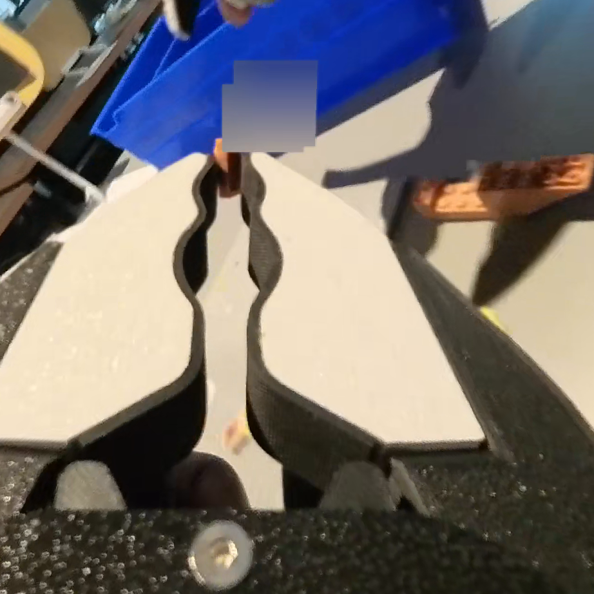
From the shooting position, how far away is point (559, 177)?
20.6 centimetres

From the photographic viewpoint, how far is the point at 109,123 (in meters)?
0.414

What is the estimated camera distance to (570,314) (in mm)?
197

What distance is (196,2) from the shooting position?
0.171 m

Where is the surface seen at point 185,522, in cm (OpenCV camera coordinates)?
(-1.2, 2.1, 5.5)

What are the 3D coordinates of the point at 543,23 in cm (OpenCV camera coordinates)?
(13.3, -15.3, 28.0)

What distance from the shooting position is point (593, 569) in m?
0.062

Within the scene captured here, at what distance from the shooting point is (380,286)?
89 mm

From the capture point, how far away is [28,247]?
5.217ft

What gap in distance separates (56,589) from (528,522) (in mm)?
48

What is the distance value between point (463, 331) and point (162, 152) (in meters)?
0.400

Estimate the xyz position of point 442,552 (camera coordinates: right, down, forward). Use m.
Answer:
(0.013, 0.023, 0.057)

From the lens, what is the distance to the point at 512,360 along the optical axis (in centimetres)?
8.1

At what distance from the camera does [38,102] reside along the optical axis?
7.137 feet
